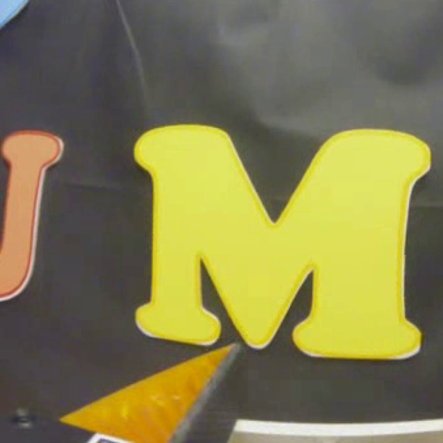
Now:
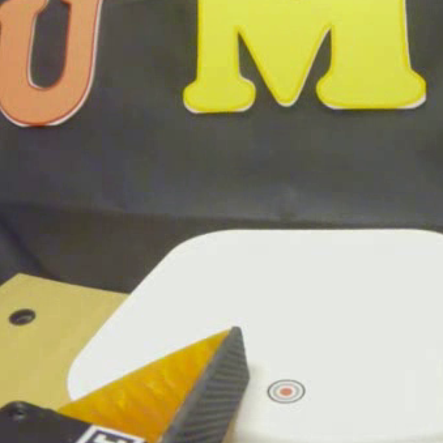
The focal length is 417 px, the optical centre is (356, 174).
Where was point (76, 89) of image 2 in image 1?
[15, 271]
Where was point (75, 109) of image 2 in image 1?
[14, 292]
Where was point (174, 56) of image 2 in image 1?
[126, 263]
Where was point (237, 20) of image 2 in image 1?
[199, 244]
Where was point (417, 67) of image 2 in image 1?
[412, 316]
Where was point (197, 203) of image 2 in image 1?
hidden
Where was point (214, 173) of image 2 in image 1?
hidden
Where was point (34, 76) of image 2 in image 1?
out of view
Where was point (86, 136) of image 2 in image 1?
[28, 327]
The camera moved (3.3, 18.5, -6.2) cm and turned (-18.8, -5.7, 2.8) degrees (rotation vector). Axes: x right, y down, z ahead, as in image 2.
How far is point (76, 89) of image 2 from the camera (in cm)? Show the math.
In image 1: (15, 271)
Lens distortion: too large to triangulate
Estimated depth ≈ 56.4 cm
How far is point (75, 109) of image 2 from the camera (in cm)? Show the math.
In image 1: (14, 292)
Lens distortion: too large to triangulate
Estimated depth ≈ 57.1 cm
